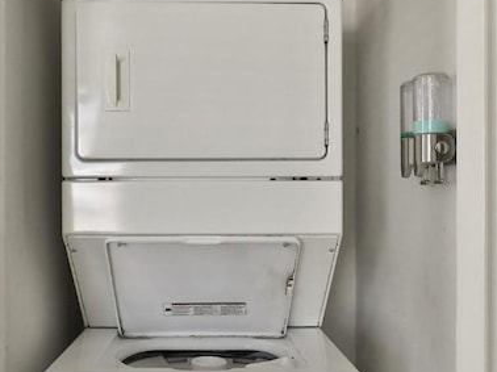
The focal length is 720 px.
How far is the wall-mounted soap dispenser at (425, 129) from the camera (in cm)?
155.3
